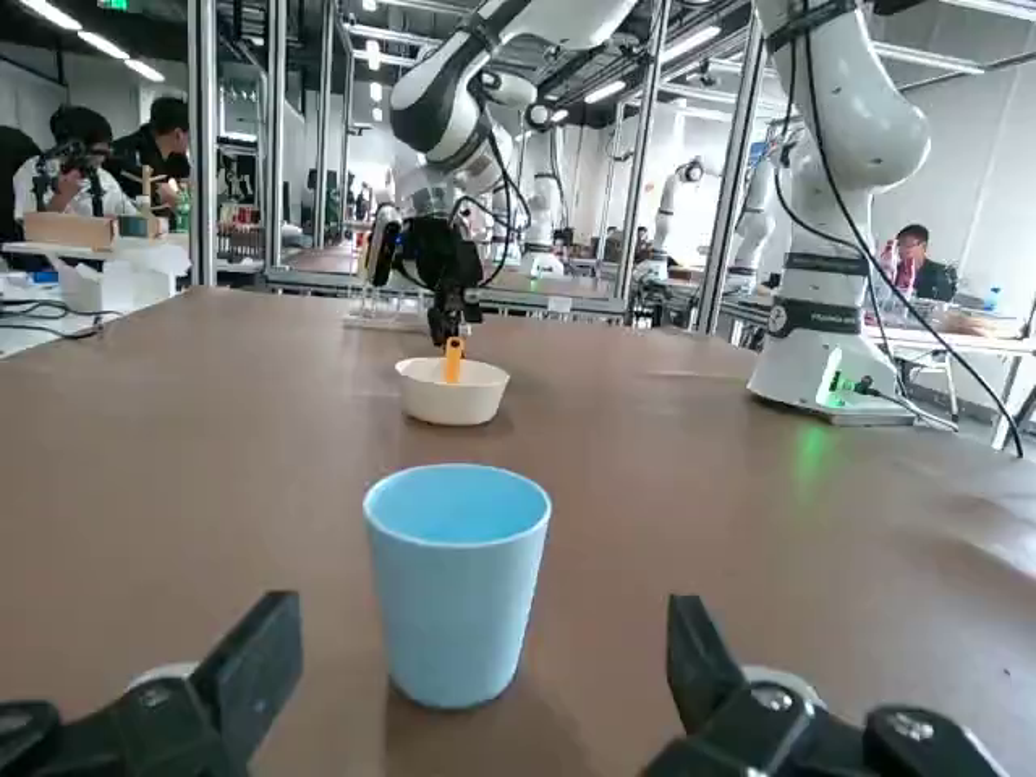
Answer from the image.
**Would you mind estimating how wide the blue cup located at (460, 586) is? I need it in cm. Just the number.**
6.4

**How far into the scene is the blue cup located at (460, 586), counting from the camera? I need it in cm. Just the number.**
23.7

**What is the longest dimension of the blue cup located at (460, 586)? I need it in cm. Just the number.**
10.4

